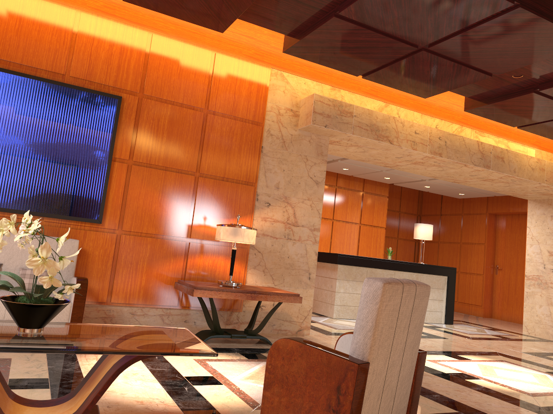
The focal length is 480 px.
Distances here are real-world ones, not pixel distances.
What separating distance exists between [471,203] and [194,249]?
9.63 m

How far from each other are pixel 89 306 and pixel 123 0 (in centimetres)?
322

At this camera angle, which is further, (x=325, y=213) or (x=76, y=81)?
(x=325, y=213)

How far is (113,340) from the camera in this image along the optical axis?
2455 mm

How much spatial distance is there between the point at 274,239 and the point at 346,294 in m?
2.95

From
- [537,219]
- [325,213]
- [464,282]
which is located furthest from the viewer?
[464,282]

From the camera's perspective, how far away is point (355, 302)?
8699 mm

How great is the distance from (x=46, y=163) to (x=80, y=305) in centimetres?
160

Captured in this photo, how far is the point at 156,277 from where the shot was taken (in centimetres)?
551

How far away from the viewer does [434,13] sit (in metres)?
4.25

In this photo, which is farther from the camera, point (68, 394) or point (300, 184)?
point (300, 184)

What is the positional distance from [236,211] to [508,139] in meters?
5.38

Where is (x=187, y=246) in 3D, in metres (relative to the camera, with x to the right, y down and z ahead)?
(-1.06, 0.70, 5.72)

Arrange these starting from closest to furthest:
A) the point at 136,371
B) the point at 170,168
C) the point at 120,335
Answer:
the point at 120,335, the point at 136,371, the point at 170,168

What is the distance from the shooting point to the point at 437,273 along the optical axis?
955cm

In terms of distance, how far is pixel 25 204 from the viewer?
4905 millimetres

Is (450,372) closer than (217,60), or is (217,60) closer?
(450,372)

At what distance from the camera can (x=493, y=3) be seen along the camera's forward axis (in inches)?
157

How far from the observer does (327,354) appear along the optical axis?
2308mm

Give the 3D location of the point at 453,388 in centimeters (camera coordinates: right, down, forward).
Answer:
(160, 182, 433)

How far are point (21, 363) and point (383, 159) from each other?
5.89 metres

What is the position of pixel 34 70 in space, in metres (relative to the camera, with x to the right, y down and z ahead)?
(-2.58, -1.25, 5.10)

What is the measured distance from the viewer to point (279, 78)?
648 cm
